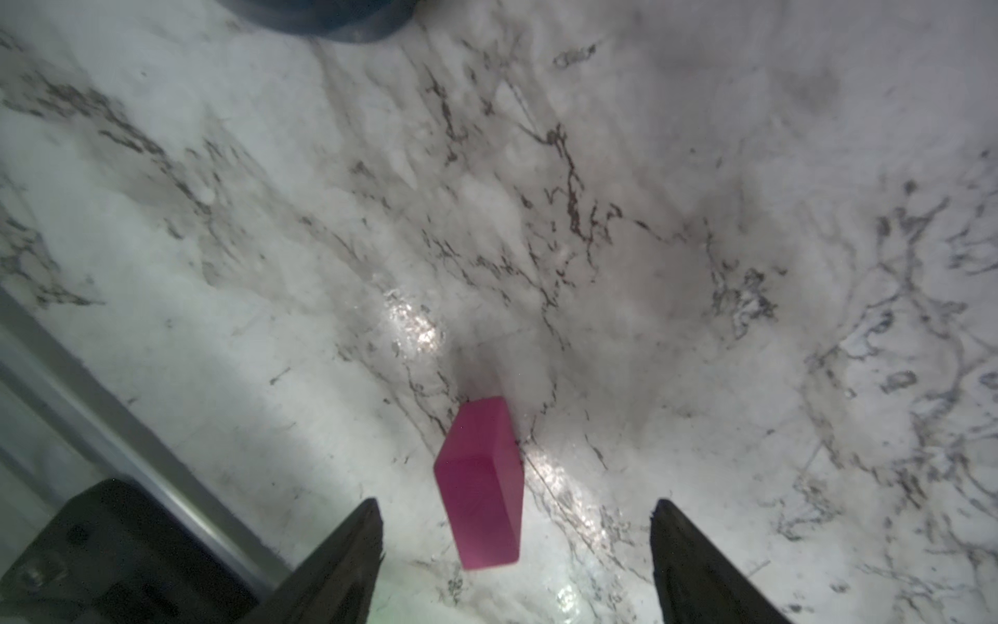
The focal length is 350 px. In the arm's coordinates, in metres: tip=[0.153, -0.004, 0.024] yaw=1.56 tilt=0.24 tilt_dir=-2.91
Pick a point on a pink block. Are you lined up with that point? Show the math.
Pink block: pixel (476, 469)
Where the gripper would land: (510, 521)
Error right in the image ≈ -0.008 m
Error up in the image ≈ 0.019 m
Image right, in the arm's axes = (cos(yaw), sin(yaw)) = (cos(1.56), sin(1.56)) = (0.011, 1.000)
Image up, in the arm's axes = (-sin(yaw), cos(yaw)) = (-1.000, 0.011)
Move = error right × image right + error up × image up = -0.008 × (0.011, 1.000) + 0.019 × (-1.000, 0.011) = (-0.019, -0.008) m
New position = tip + move = (0.153, -0.004) + (-0.019, -0.008) = (0.134, -0.012) m
Distance to move = √((-0.019)² + (-0.008)²) = 0.021 m
Lined up (within 0.02 m)? 0.021 ≥ 0.02, so no
